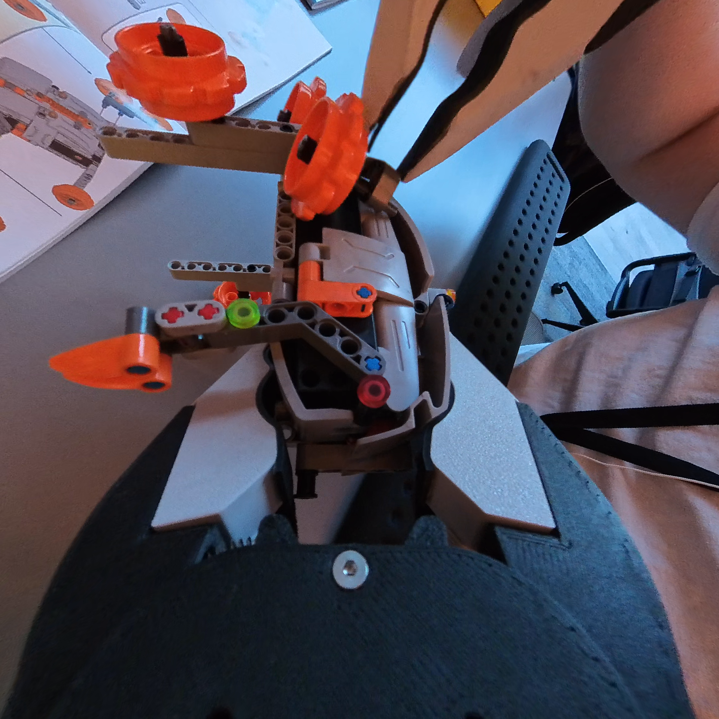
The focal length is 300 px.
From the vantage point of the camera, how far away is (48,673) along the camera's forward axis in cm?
4.3

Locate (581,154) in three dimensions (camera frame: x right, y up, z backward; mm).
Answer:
(670, 618, -911)

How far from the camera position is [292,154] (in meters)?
0.097

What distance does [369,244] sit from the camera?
0.105 metres

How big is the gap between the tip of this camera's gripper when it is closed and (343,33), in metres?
0.334

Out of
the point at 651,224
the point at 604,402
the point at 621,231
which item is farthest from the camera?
the point at 651,224

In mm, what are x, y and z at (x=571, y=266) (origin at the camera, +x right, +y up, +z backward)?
(1402, 614, -1997)

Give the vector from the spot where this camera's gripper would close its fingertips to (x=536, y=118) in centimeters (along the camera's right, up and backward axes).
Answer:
(28.6, 37.3, -33.3)

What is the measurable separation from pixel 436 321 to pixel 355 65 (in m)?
0.337

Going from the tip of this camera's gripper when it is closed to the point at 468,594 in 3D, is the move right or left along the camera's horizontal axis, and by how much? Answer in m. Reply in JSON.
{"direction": "right", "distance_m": 0.018}

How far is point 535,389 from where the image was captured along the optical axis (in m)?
0.322

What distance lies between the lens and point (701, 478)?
0.651 feet

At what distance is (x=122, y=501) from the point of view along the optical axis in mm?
65

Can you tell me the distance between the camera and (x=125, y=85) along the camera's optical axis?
0.291ft

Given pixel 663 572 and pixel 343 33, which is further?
pixel 343 33

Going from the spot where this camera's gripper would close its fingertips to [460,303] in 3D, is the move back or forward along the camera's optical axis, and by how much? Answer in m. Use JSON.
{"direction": "forward", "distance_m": 0.146}

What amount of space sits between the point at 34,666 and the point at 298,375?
6.5cm

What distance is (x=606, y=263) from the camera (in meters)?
2.279

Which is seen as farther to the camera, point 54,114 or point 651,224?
point 651,224

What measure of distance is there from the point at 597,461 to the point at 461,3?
60.4cm

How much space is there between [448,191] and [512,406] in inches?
12.96

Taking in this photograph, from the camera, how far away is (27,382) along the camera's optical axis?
147mm

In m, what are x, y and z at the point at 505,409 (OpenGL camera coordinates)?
(0.042, -0.015, -0.088)

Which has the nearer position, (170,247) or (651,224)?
(170,247)

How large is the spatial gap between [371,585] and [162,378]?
0.215 ft

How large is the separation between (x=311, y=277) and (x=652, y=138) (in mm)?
360

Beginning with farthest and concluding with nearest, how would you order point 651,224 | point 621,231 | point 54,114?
point 651,224, point 621,231, point 54,114
